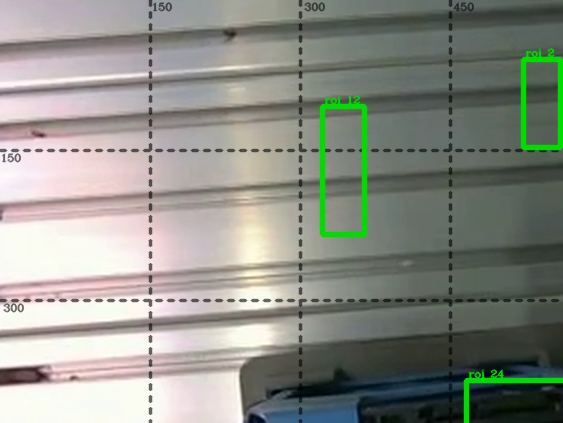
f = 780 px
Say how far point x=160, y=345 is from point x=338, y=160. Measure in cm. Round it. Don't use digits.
Thirteen centimetres.
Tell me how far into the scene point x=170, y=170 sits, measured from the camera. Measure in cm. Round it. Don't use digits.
Forty centimetres.
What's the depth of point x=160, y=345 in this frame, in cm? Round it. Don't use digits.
Thirty-nine centimetres.
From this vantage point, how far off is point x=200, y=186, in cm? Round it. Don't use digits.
Forty centimetres.
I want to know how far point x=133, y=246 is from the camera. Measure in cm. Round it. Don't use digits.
Thirty-nine centimetres.
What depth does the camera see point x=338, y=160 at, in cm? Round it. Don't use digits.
Thirty-nine centimetres.
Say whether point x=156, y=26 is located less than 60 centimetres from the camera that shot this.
Yep.
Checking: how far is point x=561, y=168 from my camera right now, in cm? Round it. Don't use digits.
Thirty-seven centimetres.
